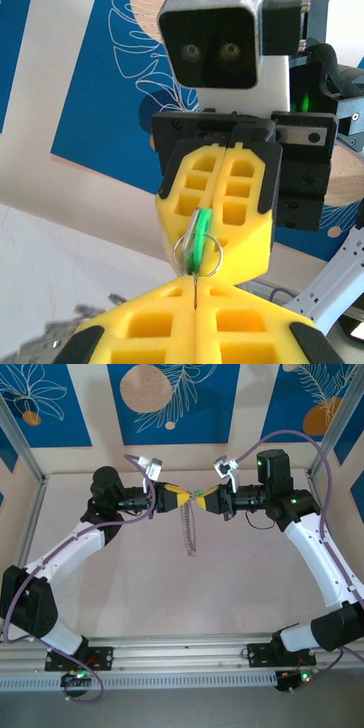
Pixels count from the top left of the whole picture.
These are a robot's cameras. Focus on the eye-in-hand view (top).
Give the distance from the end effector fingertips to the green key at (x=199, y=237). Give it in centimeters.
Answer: 1.9 cm.
